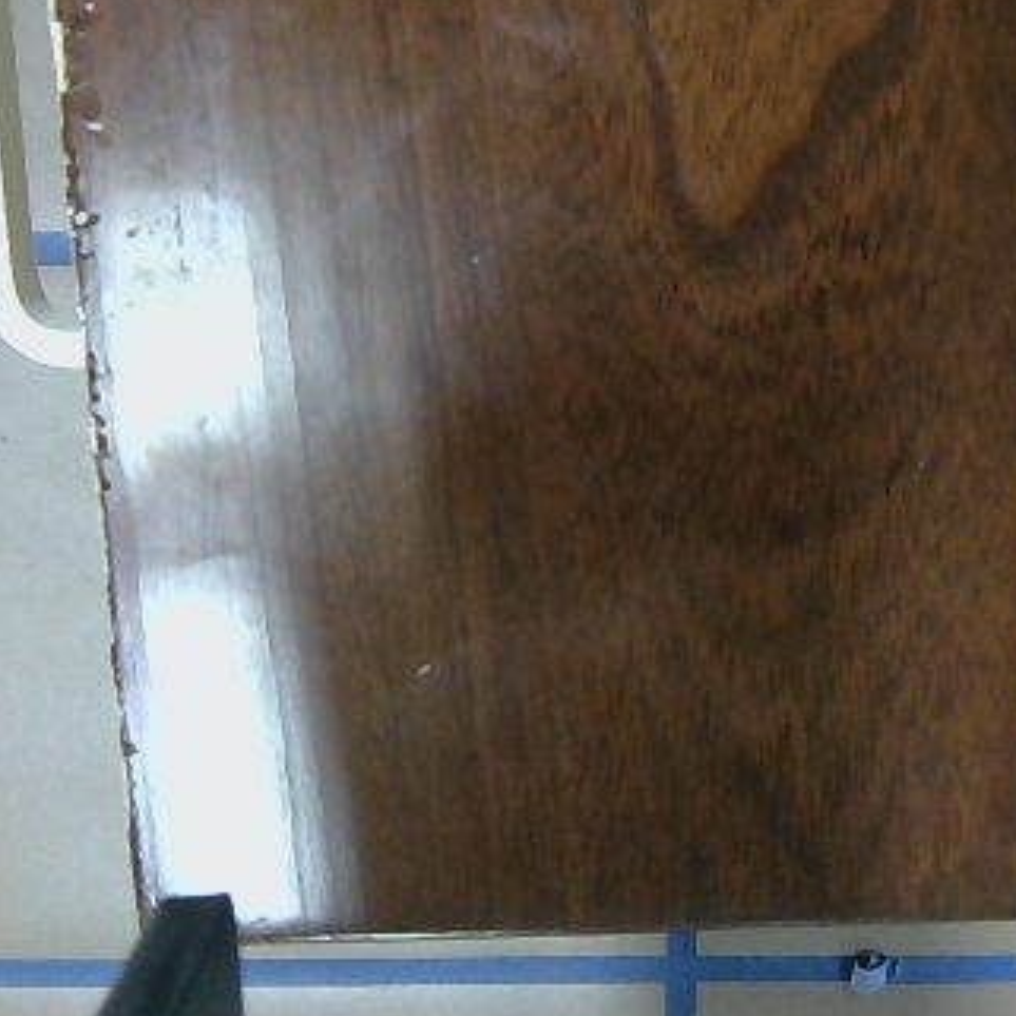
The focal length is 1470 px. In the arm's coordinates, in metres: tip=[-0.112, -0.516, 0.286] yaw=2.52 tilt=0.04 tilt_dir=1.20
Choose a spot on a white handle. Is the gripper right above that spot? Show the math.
White handle: pixel (1, 267)
Going straight down, the gripper lands at: (637, 674)
Gap right in the picture ≈ -0.117 m
Gap up in the picture ≈ 0.066 m
Picture right, in the arm's axes = (cos(yaw), sin(yaw)) = (cos(2.52), sin(2.52)) = (-0.813, 0.582)
Picture up, in the arm's axes = (-sin(yaw), cos(yaw)) = (-0.582, -0.813)
Move = gap right · picture right + gap up · picture up = -0.117 · (-0.813, 0.582) + 0.066 · (-0.582, -0.813) = (0.057, -0.122) m
Goal = tip + move = (-0.112, -0.516) + (0.057, -0.122) = (-0.055, -0.638) m
Length of the move = √(0.057² + (-0.122)²) = 0.135 m
Lined up (within 0.02 m)? 0.135 ≥ 0.02, so no
